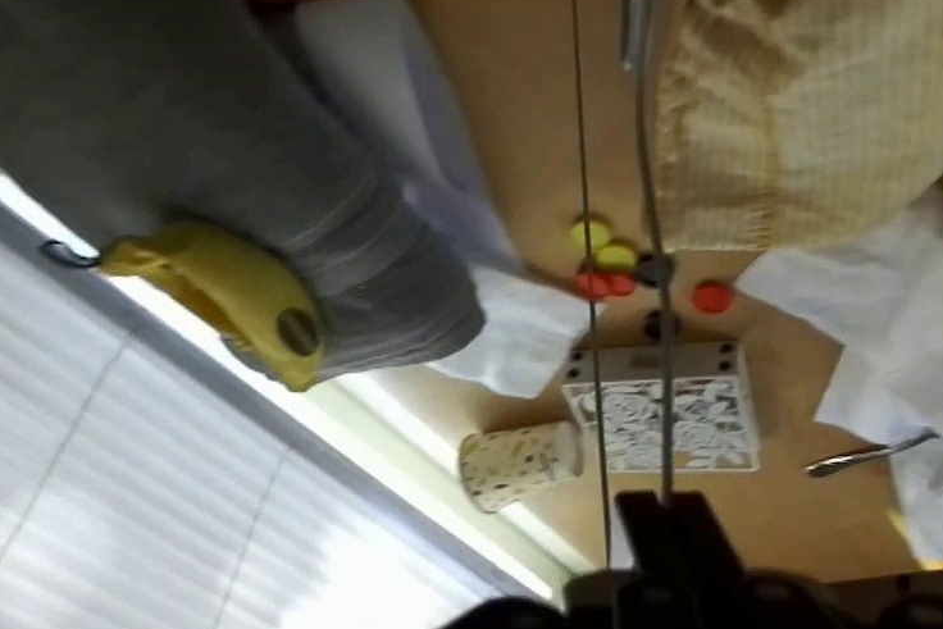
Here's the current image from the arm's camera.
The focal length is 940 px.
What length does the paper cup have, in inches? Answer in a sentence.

I'd put the paper cup at 4.8 inches.

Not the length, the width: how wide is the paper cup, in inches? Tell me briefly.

Something like 2.6 inches.

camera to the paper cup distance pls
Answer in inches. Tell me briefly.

36.0 inches, roughly.

